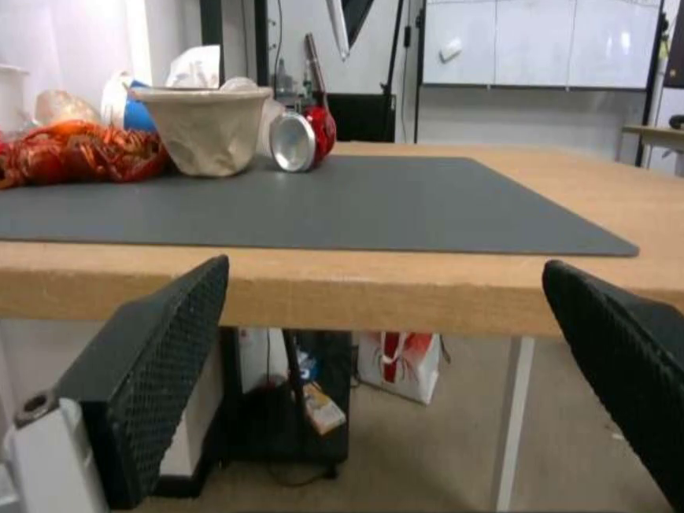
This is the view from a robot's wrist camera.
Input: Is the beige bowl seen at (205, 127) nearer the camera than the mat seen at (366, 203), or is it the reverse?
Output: The mat
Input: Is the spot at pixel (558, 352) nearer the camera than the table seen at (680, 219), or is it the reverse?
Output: The table seen at (680, 219)
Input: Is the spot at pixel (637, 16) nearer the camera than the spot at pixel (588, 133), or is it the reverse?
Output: The spot at pixel (637, 16)
